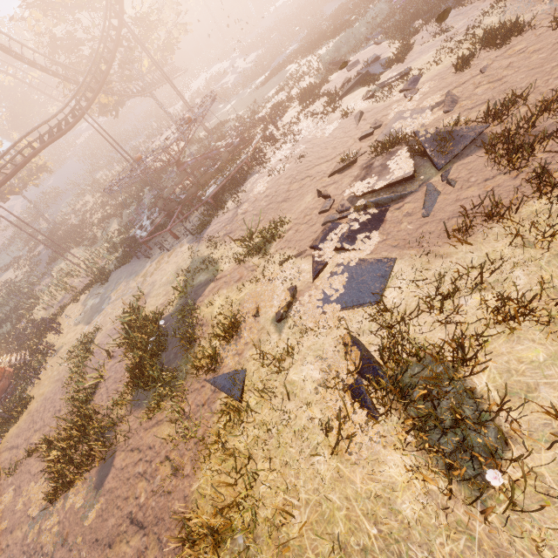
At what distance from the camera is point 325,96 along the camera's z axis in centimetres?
1764

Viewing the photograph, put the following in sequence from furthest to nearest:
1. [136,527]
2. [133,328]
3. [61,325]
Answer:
[61,325]
[133,328]
[136,527]

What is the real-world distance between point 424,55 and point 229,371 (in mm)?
16584

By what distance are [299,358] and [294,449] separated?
1.78 meters

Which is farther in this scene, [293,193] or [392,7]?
[392,7]

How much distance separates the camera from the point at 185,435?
261 inches

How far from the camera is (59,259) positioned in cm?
3278

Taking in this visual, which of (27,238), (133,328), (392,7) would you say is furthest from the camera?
(27,238)

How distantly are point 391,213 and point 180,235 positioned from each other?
13.0m

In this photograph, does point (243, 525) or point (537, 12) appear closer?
point (243, 525)

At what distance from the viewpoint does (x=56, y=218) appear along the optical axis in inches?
1656

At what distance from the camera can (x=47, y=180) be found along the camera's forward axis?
58469mm

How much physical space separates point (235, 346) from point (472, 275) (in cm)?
566

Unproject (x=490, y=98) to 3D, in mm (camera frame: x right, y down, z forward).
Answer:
(6359, -5415, 8391)

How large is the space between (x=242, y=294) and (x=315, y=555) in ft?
21.0

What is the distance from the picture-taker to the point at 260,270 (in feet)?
31.6

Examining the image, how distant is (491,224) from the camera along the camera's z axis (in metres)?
5.80

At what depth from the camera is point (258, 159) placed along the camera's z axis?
16.8m

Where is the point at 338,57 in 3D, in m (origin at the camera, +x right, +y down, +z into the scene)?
(4.85, -17.95, 22.66)

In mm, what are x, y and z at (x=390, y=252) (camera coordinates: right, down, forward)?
(2745, -657, 6891)

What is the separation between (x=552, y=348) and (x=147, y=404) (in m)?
9.25

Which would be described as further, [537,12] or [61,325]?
[61,325]

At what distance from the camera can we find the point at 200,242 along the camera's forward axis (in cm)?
1370
